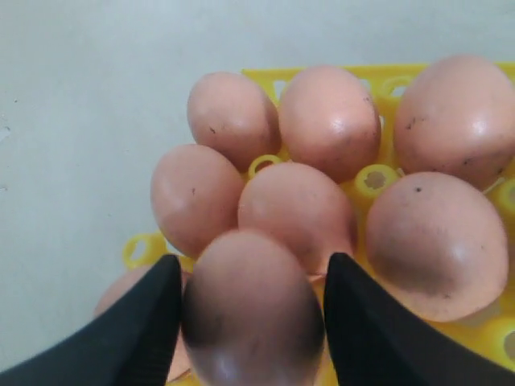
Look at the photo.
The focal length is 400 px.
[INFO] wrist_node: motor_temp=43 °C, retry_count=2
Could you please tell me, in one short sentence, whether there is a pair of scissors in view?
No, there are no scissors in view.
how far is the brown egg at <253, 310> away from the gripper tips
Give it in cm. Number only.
2.0
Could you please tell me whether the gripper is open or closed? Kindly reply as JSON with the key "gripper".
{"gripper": "open"}
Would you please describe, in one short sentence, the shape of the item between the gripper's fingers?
It has a rounded, oval shape.
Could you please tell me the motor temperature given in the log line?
43 °C
